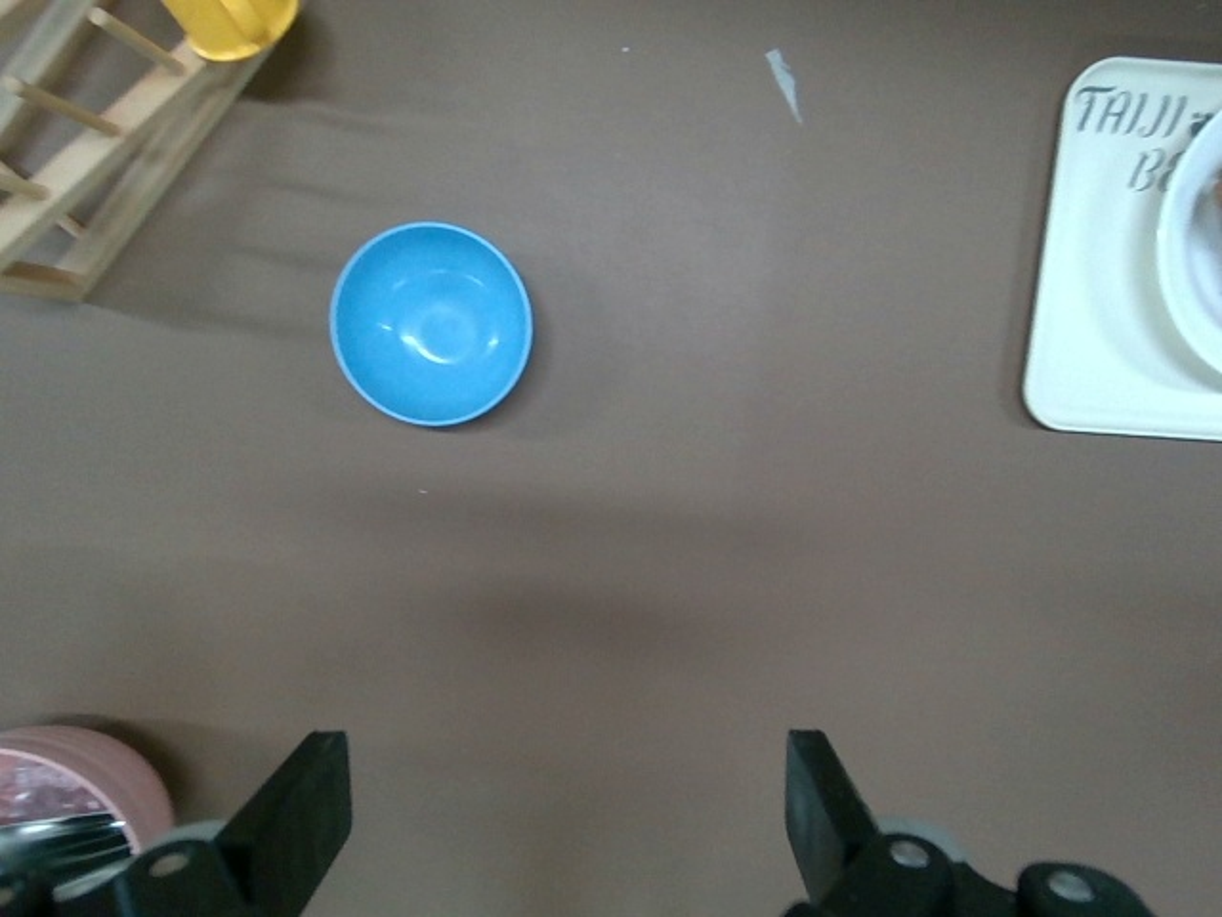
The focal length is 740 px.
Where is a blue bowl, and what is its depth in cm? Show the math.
Pixel: (430, 306)
Edges: (431, 222), (431, 425)
Size in the image = 425 − 222 = 203 px
Real size ≈ 13.7 cm
Depth = focal length × real size ÷ size in the image = 740 × 13.7 ÷ 203 = 49.9 cm
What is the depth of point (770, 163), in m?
0.527
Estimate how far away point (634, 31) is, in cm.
51.3
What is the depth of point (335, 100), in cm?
51.7
